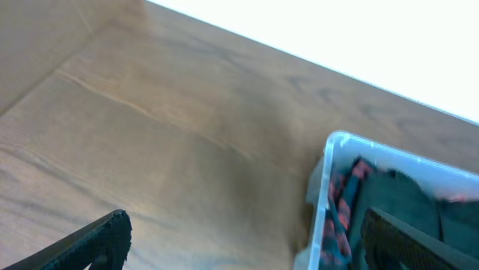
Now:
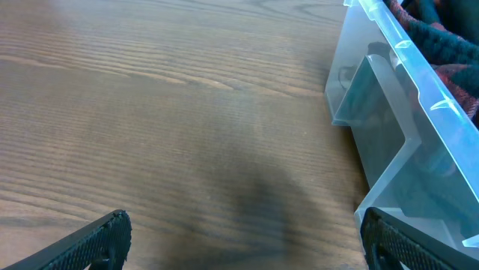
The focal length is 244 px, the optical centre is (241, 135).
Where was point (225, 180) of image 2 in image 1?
[236, 220]
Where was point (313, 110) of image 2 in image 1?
[297, 188]
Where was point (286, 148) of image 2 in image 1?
[272, 210]
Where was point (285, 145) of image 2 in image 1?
[273, 208]
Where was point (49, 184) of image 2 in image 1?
[152, 200]
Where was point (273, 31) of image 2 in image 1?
[295, 115]
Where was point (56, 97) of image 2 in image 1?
[156, 143]
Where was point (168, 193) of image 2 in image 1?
[206, 220]
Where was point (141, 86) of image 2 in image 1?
[202, 145]
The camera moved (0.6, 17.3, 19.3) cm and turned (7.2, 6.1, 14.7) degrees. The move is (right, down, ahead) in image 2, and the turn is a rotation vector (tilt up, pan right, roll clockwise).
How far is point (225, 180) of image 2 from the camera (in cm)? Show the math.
Match in image 1: (236, 220)
Lens distortion: small
Corrected for the turn = (236, 220) rotated by (-7.2, -6.1, -14.7) degrees = (236, 258)
Shift in y = 258 − 180 = 78 px
Pixels from centre = 258 − 135 = 123 px
Depth = (focal length × move down − pixels from centre × move ahead) ÷ shift = (244 × 17.3 − 123 × 19.3) ÷ 78 = (4221.2 − 2373.9) ÷ 78 = 1847.3 ÷ 78 = 23.7 cm
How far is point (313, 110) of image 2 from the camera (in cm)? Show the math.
Match in image 1: (297, 188)
Lens distortion: small
Corrected for the turn = (297, 188) rotated by (-7.2, -6.1, -14.7) degrees = (287, 206)
Shift in y = 206 − 110 = 96 px
Pixels from centre = 206 − 135 = 71 px
Depth = (focal length × move down − pixels from centre × move ahead) ÷ shift = (244 × 17.3 − 71 × 19.3) ÷ 96 = (4221.2 − 1370.3) ÷ 96 = 2850.9 ÷ 96 = 29.7 cm
